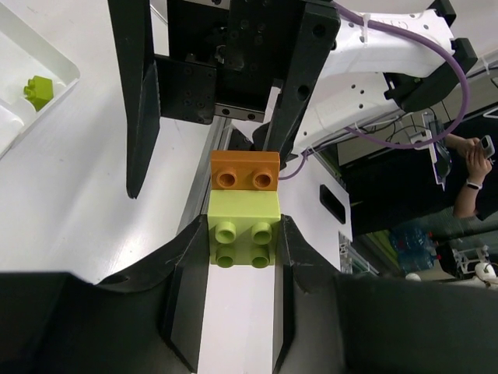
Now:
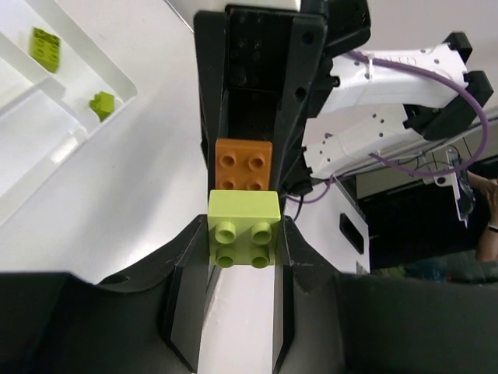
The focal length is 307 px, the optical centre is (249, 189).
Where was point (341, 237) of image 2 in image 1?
[321, 208]
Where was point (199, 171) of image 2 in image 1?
[163, 155]
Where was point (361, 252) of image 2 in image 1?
[343, 222]
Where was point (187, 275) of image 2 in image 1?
on the gripper
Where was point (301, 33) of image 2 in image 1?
moved
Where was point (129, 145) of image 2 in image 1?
[78, 134]
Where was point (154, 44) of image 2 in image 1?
[98, 17]
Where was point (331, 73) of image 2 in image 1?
hidden
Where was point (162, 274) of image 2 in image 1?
on the gripper
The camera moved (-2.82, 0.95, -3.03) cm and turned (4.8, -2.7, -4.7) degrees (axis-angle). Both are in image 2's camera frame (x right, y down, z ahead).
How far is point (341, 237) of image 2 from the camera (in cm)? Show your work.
Match in image 1: (321, 208)
Lens distortion: small
Corrected for the turn = (321, 208) rotated by (-4.8, 2.7, 4.7) degrees = (334, 241)
Disparity in x = 334 - 341 = -7 px, too small to triangulate
Depth by eye: about 94.5 cm
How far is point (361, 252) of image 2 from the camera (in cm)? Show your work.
Match in image 1: (343, 222)
Lens distortion: small
Corrected for the turn = (343, 222) rotated by (-4.8, 2.7, 4.7) degrees = (356, 257)
Disparity in x = 356 - 361 = -5 px, too small to triangulate
Depth by eye: about 102.3 cm
